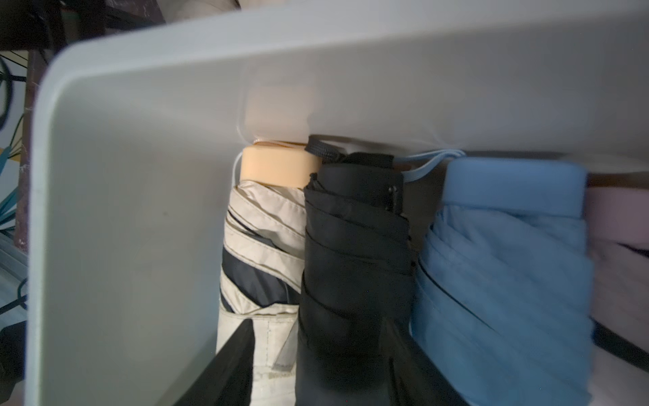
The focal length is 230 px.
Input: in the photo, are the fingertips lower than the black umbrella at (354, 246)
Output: Yep.
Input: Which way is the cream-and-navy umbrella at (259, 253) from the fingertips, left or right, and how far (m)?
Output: It comes to 0.035 m to the left.
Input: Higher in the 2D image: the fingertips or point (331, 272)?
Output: Point (331, 272) is higher in the 2D image.
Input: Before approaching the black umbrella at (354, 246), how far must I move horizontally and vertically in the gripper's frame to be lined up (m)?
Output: It's 0.015 m to the right and 0.024 m up in the gripper's frame.
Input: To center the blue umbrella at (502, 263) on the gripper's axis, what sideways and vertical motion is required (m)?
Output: The alignment correction needed for the blue umbrella at (502, 263) in the gripper frame is 0.080 m to the right and 0.020 m up.
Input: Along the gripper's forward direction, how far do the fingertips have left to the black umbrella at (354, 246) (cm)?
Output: Close to 2.1 cm.
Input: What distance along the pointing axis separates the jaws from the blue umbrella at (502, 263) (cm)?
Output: It's 1.6 cm.
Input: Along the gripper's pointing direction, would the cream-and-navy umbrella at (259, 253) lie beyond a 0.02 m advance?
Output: Yep
